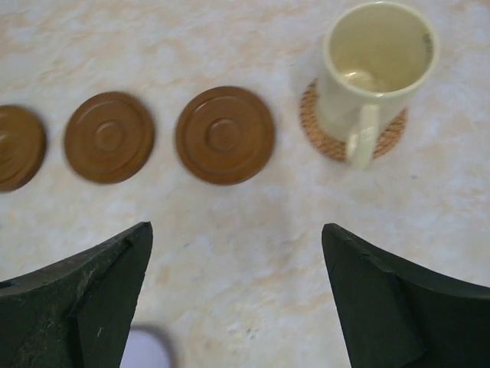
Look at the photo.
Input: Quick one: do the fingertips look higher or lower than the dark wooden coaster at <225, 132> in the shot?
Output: lower
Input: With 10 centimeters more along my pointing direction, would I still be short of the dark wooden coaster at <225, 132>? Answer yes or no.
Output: yes
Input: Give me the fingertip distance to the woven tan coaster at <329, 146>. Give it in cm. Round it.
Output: 19 centimeters
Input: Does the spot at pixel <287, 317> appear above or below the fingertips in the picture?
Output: below
